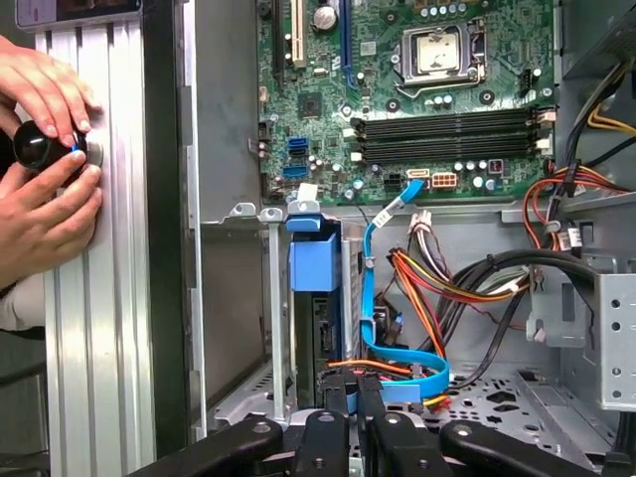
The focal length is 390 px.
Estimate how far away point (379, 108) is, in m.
0.343
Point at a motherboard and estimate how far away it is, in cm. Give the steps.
Pixel: (385, 93)
Endpoints: (259, 102), (554, 102)
Apparent size = 554 - 259 = 295 px
Physical size ≈ 24.9 cm
Depth = focal length · physical size / apparent size = 390 · 24.9 / 295 = 32.9 cm
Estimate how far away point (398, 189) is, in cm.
33.9
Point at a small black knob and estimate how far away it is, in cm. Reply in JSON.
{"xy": [38, 151], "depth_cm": 39.3}
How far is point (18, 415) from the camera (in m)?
1.324
